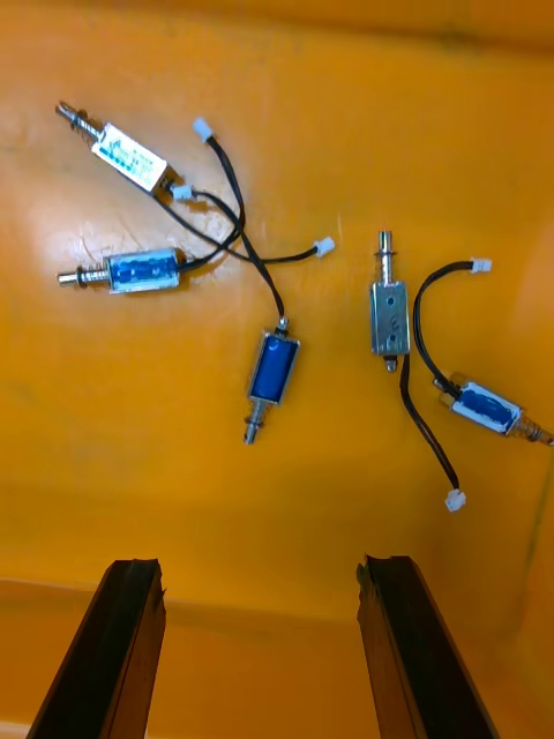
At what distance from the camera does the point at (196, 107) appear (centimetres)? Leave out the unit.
19.0
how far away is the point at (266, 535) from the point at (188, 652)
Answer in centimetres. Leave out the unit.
6.0
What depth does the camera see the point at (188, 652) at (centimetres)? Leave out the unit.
19.9
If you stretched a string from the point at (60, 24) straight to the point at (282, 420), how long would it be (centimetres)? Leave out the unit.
19.2
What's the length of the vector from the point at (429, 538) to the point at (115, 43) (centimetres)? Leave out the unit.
26.1
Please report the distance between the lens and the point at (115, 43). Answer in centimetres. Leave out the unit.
18.6
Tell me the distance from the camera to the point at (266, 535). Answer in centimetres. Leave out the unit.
21.8
